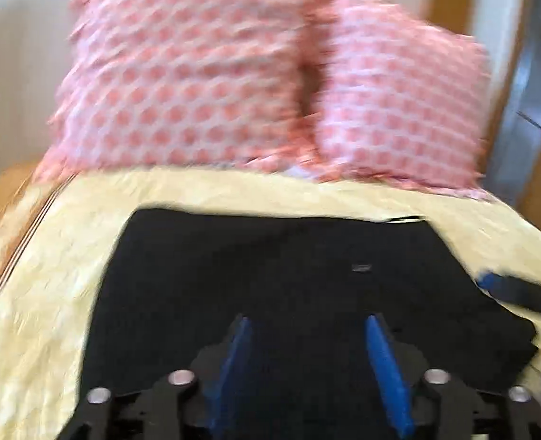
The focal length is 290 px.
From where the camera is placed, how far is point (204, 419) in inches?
2.35

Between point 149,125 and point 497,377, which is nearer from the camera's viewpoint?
point 497,377

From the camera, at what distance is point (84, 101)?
38.5 cm

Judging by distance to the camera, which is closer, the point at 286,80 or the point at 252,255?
the point at 252,255

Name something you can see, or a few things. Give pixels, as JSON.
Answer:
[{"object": "cream bedspread", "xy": [35, 329]}]

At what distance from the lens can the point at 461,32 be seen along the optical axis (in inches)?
23.11

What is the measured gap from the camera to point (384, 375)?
0.080m

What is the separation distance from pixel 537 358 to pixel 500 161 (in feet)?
6.047

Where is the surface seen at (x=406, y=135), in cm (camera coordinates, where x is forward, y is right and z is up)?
(48.5, 24.6, 16.2)

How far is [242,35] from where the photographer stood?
41.7cm

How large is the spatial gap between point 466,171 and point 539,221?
149.5cm

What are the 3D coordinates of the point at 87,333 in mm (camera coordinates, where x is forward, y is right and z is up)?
(177, -142, -79)

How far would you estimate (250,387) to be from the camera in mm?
161

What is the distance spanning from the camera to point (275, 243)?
11.09 inches

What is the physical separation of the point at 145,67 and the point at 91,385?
434 millimetres

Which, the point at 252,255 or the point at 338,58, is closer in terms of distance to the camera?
the point at 252,255

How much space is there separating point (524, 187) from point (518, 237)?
1.504 m

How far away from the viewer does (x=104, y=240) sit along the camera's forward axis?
0.913 feet
